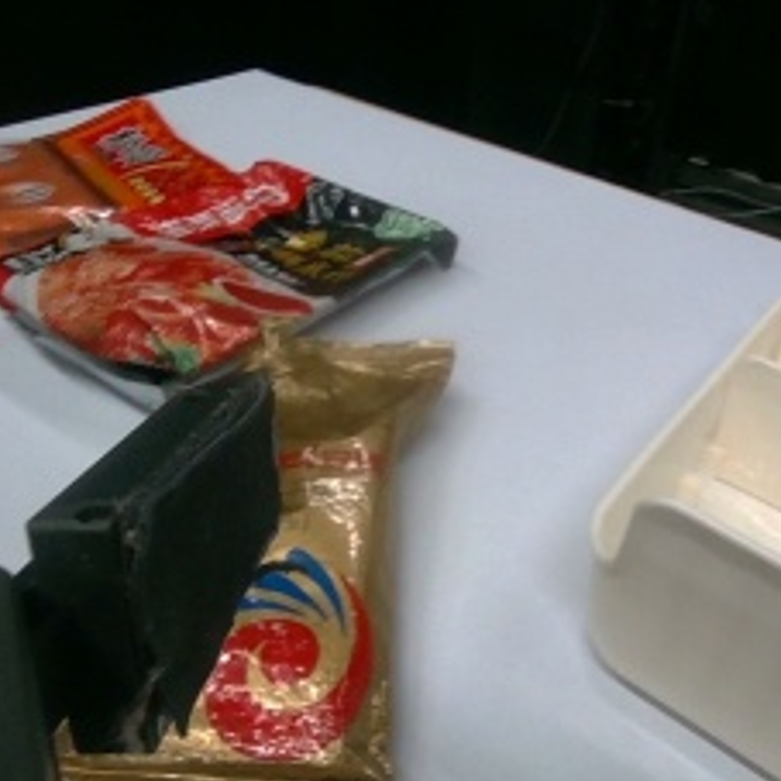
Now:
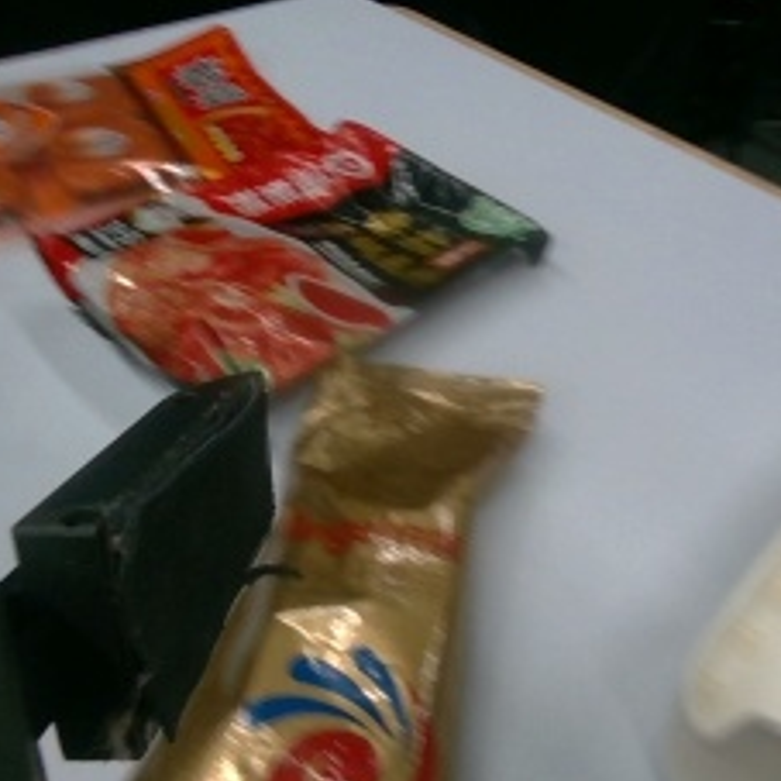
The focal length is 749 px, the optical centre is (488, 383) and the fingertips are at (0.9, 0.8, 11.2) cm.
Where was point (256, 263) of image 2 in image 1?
[181, 268]
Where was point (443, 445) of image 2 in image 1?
[365, 397]
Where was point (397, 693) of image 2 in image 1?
[332, 585]
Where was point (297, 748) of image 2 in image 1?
[238, 639]
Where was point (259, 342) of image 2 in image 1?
[188, 327]
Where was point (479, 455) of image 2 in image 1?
[399, 399]
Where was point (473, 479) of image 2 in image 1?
[393, 417]
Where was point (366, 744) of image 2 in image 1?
[305, 629]
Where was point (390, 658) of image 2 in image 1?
[324, 557]
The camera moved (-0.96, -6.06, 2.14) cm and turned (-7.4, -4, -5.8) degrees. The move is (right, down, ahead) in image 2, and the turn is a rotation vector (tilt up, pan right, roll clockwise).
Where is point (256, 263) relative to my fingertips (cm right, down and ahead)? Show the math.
Same point in image 1: (181, 268)
Lens distortion: small
With the camera's turn undone = (181, 268) rotated by (7.4, 4, 5.8) degrees = (250, 142)
Shift in y = 142 - 263 = -121 px
Pixels from centre = 142 - 383 = -241 px
Depth = (focal length * move down - pixels from centre * move ahead) / shift = (749 * (-6.06) - (-241) * 2.14) / (-121) = (-4538.94 - (-515.74)) / (-121) = -4023.2 / (-121) = 33.2 cm
Right of the camera = (x - centre x) * depth / focal length = (256 - 488) * 33.2 / 749 = -10.3 cm
Down from the camera = (y - centre y) * depth / focal length = (263 - 383) * 33.2 / 749 = -5.3 cm
Offset = (right, down, depth) - fingertips = (-10.3, -5.3, 33.2) - (0.9, 0.8, 11.2) = (-11.2, -6.1, 22.0) cm
Between the fingers? no
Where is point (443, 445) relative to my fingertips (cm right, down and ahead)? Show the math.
Same point in image 1: (365, 397)
Lens distortion: small
With the camera's turn undone = (365, 397) rotated by (7.4, 4, 5.8) degrees = (422, 290)
Shift in y = 290 - 445 = -155 px
Pixels from centre = 290 - 383 = -93 px
Depth = (focal length * move down - pixels from centre * move ahead) / shift = (749 * (-6.06) - (-93) * 2.14) / (-155) = (-4538.94 - (-199.02)) / (-155) = -4339.92 / (-155) = 28.0 cm
Right of the camera = (x - centre x) * depth / focal length = (443 - 488) * 28.0 / 749 = -1.7 cm
Down from the camera = (y - centre y) * depth / focal length = (445 - 383) * 28.0 / 749 = 2.3 cm
Offset = (right, down, depth) - fingertips = (-1.7, 2.3, 28.0) - (0.9, 0.8, 11.2) = (-2.6, 1.5, 16.8) cm
Between the fingers? no
